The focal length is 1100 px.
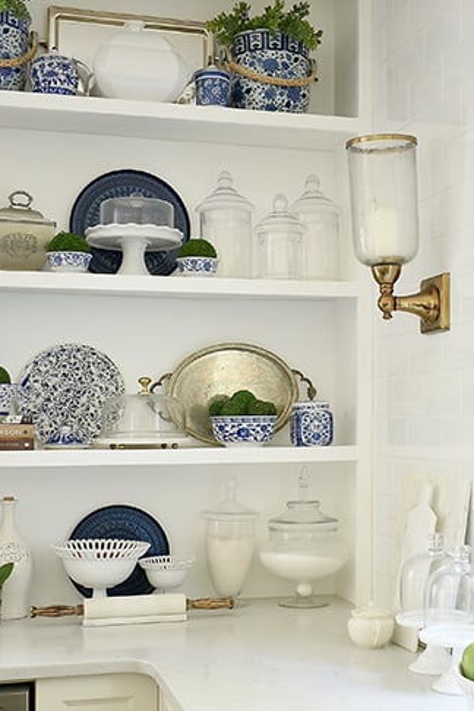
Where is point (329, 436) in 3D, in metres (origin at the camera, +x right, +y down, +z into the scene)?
(0.25, 0.22, 2.91)

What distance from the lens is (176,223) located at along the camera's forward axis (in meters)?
3.00

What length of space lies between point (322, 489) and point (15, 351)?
92 cm

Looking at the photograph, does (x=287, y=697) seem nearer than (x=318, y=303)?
Yes

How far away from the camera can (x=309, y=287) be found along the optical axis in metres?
2.86

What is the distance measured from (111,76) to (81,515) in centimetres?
113

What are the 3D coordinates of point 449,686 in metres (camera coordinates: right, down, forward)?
(0.39, 0.61, 1.97)

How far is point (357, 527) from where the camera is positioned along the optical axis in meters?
2.85

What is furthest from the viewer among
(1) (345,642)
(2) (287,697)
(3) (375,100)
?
(3) (375,100)

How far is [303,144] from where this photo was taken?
3101 millimetres

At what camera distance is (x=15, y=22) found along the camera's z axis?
2783mm

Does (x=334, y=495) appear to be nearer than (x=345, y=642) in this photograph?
No

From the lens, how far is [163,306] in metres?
3.04

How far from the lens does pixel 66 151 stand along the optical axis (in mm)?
2995

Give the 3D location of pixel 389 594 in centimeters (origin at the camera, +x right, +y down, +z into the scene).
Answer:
(39, 61, 275)

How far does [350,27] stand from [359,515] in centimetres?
133

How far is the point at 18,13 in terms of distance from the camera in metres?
2.78

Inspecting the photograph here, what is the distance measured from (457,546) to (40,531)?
122 cm

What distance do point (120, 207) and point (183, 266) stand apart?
21 cm

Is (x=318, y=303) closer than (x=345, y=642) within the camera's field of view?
No

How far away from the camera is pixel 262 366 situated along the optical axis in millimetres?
3048

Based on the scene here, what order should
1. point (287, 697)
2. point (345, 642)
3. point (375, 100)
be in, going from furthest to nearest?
1. point (375, 100)
2. point (345, 642)
3. point (287, 697)

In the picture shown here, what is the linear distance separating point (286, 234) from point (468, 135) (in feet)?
2.36
